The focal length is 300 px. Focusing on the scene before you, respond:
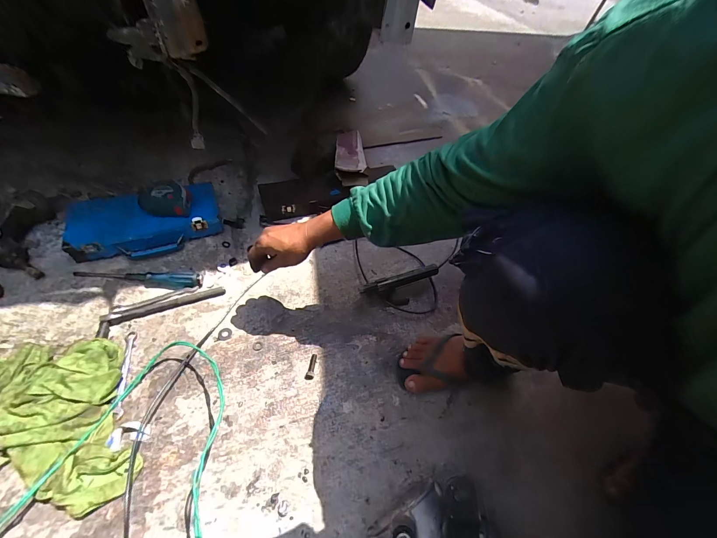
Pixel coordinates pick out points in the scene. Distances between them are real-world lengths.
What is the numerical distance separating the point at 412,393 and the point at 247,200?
0.69 meters

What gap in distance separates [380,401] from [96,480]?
45.2 cm

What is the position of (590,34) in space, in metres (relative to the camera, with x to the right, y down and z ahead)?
(0.159, -0.161, 0.208)

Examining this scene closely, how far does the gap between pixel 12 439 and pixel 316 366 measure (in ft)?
1.51

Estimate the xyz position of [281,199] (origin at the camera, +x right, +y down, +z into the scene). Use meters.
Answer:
(-0.229, -0.205, 0.897)

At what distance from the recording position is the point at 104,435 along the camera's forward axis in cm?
49.1

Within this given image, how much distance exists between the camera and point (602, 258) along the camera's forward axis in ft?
0.75

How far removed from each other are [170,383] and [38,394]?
0.18 m

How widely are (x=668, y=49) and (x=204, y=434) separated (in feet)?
2.26

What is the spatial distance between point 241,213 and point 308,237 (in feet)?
1.48

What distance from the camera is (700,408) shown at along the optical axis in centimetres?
24.8

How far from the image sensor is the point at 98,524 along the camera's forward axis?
43.8 cm

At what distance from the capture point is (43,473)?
1.472ft

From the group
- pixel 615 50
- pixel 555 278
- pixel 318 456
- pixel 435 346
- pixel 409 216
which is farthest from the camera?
pixel 435 346

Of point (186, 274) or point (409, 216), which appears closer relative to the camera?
point (409, 216)

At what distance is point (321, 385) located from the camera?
0.58 metres

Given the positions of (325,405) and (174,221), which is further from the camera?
(174,221)

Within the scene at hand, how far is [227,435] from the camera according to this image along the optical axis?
515 millimetres

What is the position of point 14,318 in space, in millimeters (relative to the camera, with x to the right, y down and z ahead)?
(-673, 96, 592)

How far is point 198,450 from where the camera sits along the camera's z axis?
0.50 meters

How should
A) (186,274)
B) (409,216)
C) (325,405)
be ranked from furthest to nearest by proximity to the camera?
(186,274) > (325,405) > (409,216)

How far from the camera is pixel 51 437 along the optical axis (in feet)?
1.53

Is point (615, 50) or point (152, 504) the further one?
point (152, 504)
